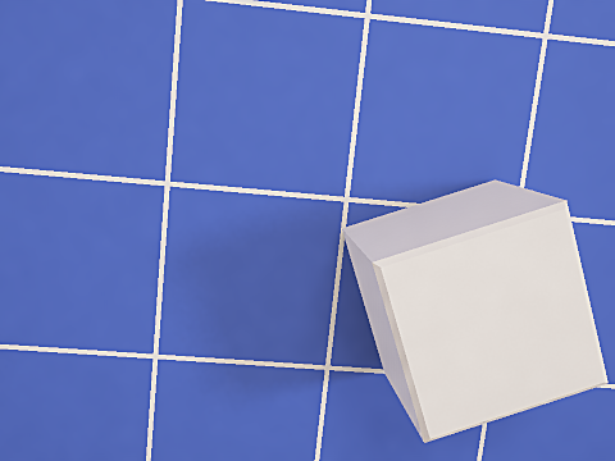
Given the block near (477, 305) and the surface at (151, 97), return the one closer to the camera.
Answer:
The block near (477, 305)
Guess how far the surface at (409, 150) is from the lens.
Answer:
Approximately 0.209 m
Estimate how far from the lens the surface at (177, 368) is.
Answer:
Approximately 0.213 m
What is the depth value of the surface at (536, 432)?
Answer:
Approximately 0.230 m
The surface at (534, 328) is how far from the camera?
Answer:
Approximately 0.170 m
What's the distance to the surface at (100, 378) from the camera position?
Answer:
Approximately 0.211 m
Determine the distance from the surface at (409, 150) to the block near (477, 305).
Answer:
Approximately 0.059 m
